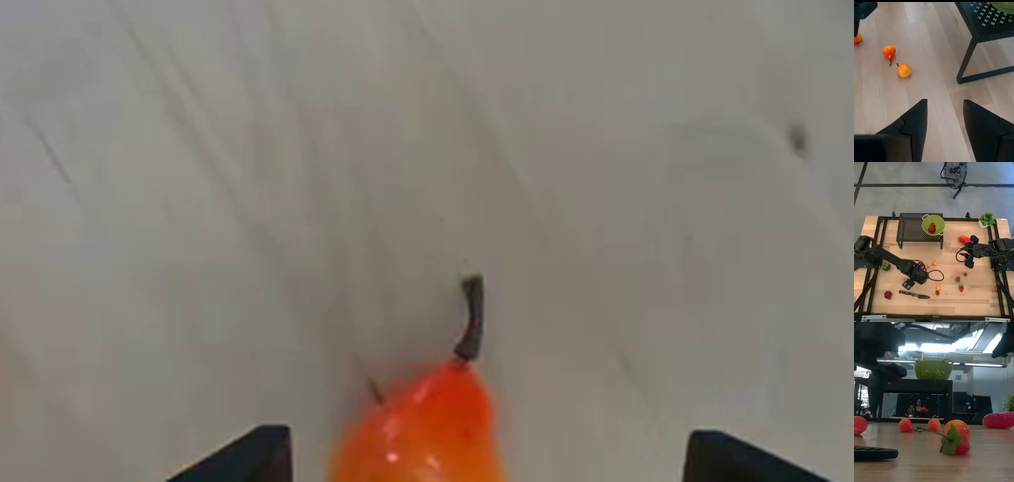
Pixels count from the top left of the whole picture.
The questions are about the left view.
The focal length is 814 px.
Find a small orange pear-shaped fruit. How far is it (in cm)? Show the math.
Position in the image: (422, 474)
Edges: (340, 445), (492, 426)
Apparent span = √((492 - 340)² + (445 - 426)²) = 153 px
Physical span ≈ 2.6 cm
Distance from the camera = focal length · physical span / apparent span = 814 · 2.6 / 153 = 13.8 cm
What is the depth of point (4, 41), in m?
0.137
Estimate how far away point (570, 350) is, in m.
0.147
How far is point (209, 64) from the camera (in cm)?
13.8
